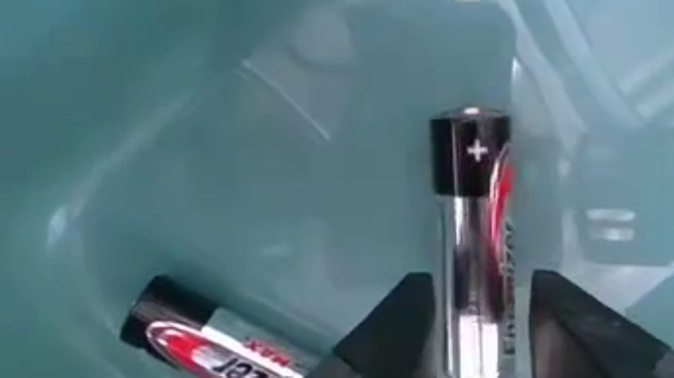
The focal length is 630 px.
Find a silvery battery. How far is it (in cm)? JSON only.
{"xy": [473, 177], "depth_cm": 10.6}
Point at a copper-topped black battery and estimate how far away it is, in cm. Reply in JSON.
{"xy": [473, 128], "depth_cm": 10.5}
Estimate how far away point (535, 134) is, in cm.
11.6
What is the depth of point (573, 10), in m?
0.111
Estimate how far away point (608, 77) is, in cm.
11.4
